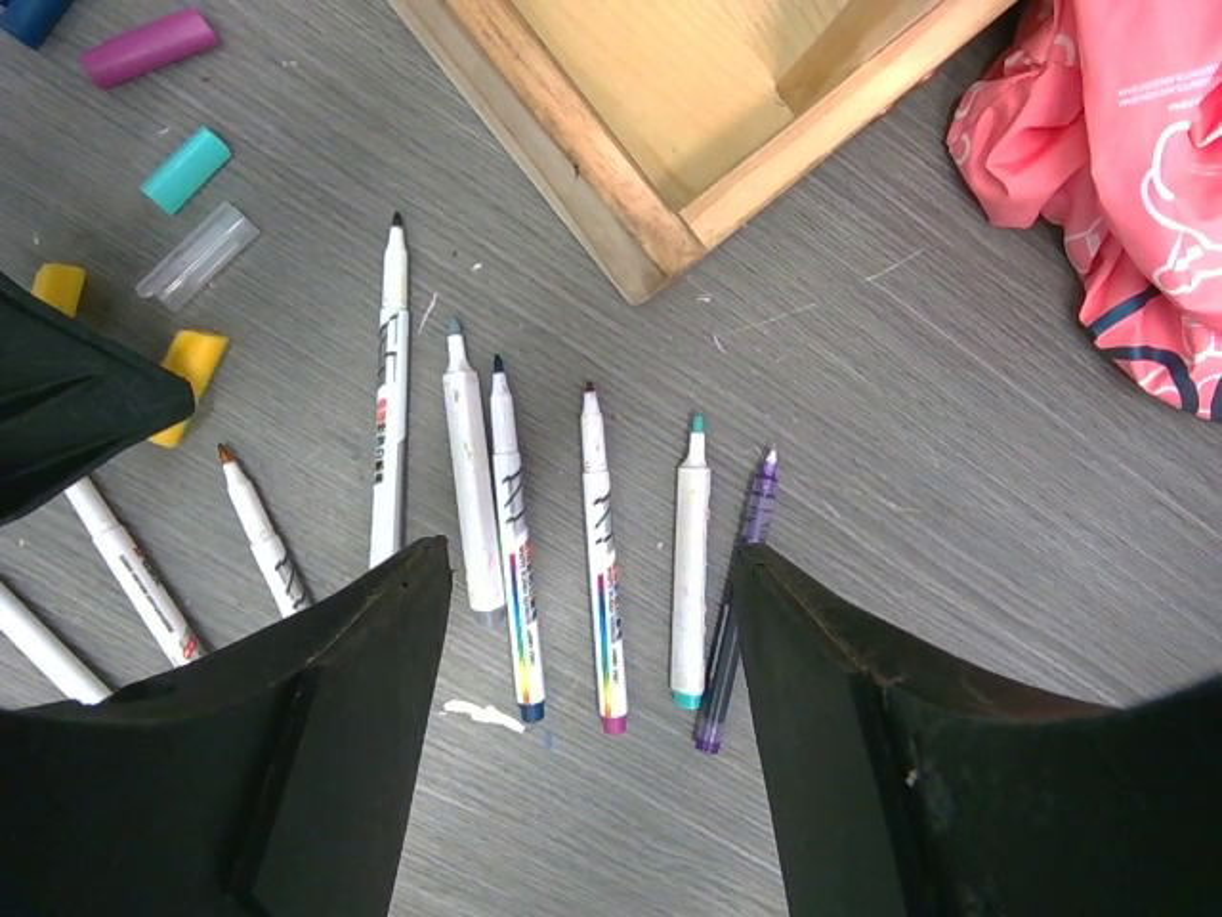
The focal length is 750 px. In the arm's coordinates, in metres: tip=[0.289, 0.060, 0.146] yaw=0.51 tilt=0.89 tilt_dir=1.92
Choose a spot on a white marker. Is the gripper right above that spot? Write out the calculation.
White marker: pixel (461, 383)
Going straight down, the gripper lands at: (528, 516)
Gap right in the picture ≈ -0.024 m
Gap up in the picture ≈ 0.048 m
Picture right, in the arm's axes = (cos(yaw), sin(yaw)) = (cos(0.51), sin(0.51)) = (0.873, 0.488)
Picture up, in the arm's axes = (-sin(yaw), cos(yaw)) = (-0.488, 0.873)
Move = gap right · picture right + gap up · picture up = -0.024 · (0.873, 0.488) + 0.048 · (-0.488, 0.873) = (-0.044, 0.030) m
Goal = tip + move = (0.289, 0.060) + (-0.044, 0.030) = (0.245, 0.090) m
Distance to move = √((-0.044)² + 0.030²) = 0.053 m
Lined up (within 0.02 m)? 0.053 ≥ 0.02, so no
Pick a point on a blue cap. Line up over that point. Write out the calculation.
Blue cap: pixel (197, 161)
Going straight down, the gripper lands at: (528, 516)
Gap right in the picture ≈ -0.110 m
Gap up in the picture ≈ 0.120 m
Picture right, in the arm's axes = (cos(yaw), sin(yaw)) = (cos(0.51), sin(0.51)) = (0.873, 0.488)
Picture up, in the arm's axes = (-sin(yaw), cos(yaw)) = (-0.488, 0.873)
Move = gap right · picture right + gap up · picture up = -0.110 · (0.873, 0.488) + 0.120 · (-0.488, 0.873) = (-0.155, 0.051) m
Goal = tip + move = (0.289, 0.060) + (-0.155, 0.051) = (0.134, 0.111) m
Distance to move = √((-0.155)² + 0.051²) = 0.163 m
Already lined up (within 0.02 m)? 0.163 ≥ 0.02, so no
